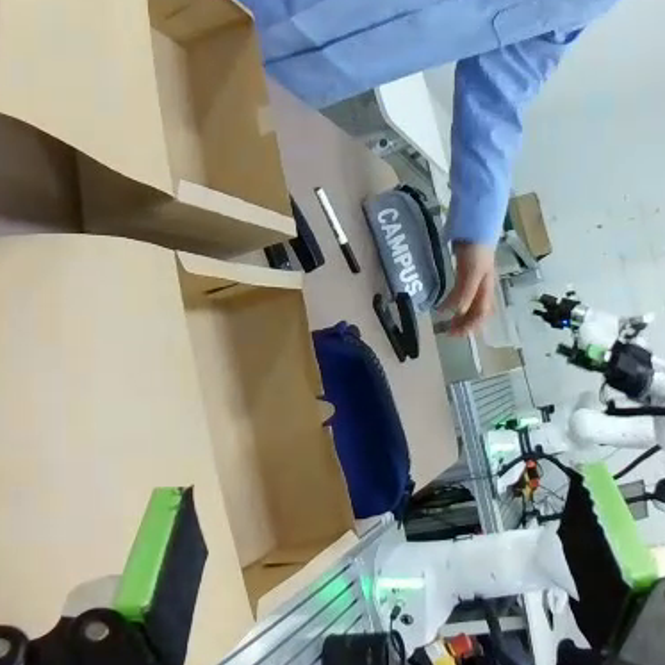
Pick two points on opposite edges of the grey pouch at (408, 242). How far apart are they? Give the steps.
Physical size ≈ 21.2 cm
Edge pixels: (390, 188), (431, 307)
Apparent size = sqrt((431 - 390)^2 + (307 - 188)^2) = 126 px
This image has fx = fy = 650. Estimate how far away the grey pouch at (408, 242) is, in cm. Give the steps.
Depth = focal length * physical size / apparent size = 650 * 21.2 / 126 = 109.4 cm
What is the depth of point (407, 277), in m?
1.07
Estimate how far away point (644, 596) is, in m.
0.09
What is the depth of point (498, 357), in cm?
228.7
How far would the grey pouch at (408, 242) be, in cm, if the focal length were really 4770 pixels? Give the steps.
Depth = focal length * physical size / apparent size = 4770 * 21.2 / 126 = 802.6 cm
